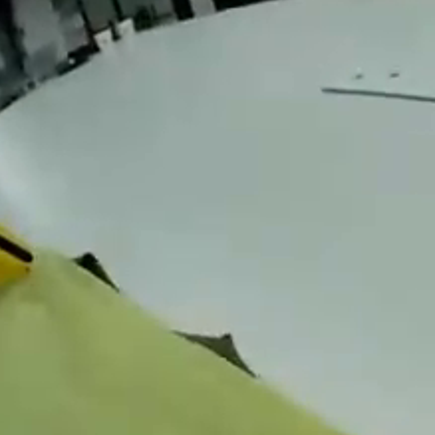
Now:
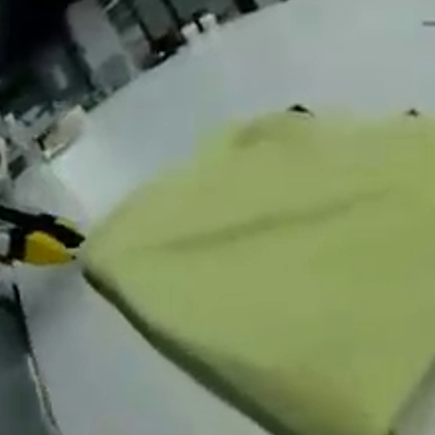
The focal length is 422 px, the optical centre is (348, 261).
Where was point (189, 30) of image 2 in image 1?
[103, 37]
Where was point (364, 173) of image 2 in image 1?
out of view
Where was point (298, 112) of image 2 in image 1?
[88, 267]
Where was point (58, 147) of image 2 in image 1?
out of view
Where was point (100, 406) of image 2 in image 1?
out of view
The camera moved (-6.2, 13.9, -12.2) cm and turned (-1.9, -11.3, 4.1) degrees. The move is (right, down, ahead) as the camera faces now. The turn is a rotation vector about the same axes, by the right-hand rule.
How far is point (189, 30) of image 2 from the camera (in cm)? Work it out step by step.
Same point in image 1: (103, 37)
Lens distortion: too large to triangulate
Estimated depth ≈ 149.9 cm
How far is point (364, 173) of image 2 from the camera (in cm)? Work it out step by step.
Same point in image 1: out of view, so can't triangulate
Estimated depth ≈ 26.0 cm
